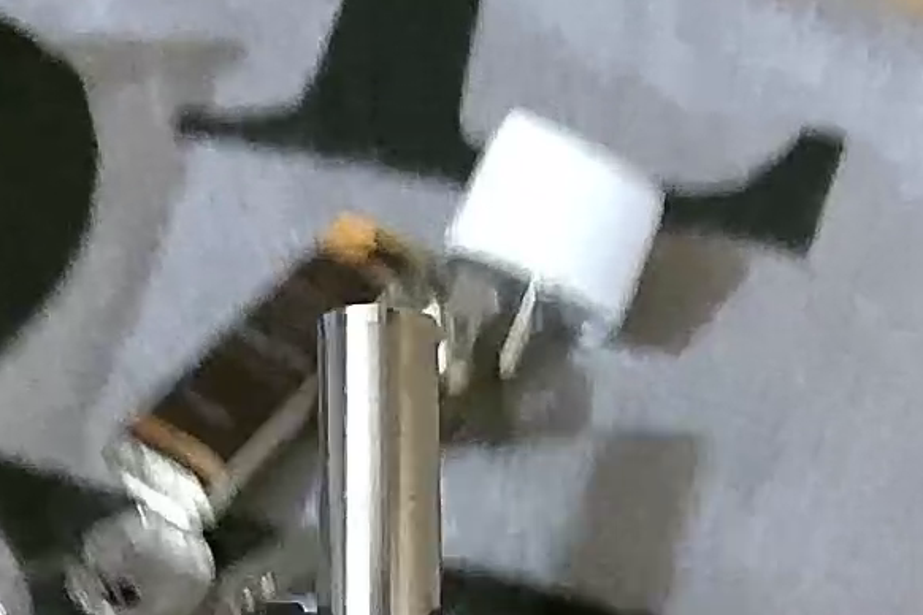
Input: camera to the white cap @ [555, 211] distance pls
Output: The photo places the white cap @ [555, 211] at a depth of 18 cm.
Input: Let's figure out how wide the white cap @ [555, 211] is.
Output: To fit around the white cap @ [555, 211], the fingers should spread 4 cm.
